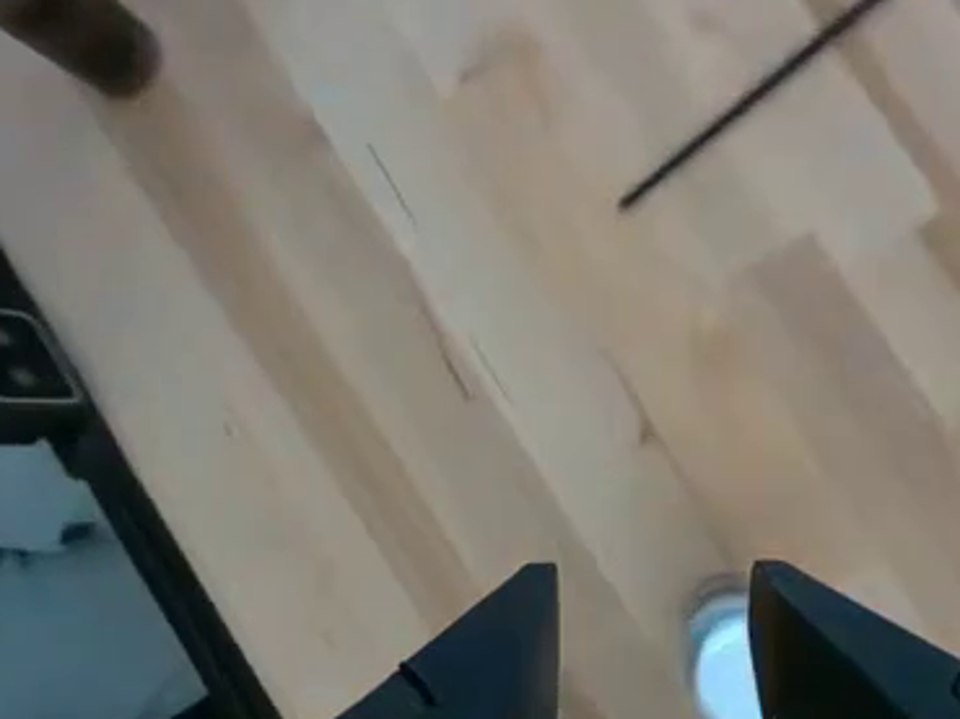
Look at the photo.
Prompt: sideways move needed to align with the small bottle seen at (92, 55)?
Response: left: 199mm

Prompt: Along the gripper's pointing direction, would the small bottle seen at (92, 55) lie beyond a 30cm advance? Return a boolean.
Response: false

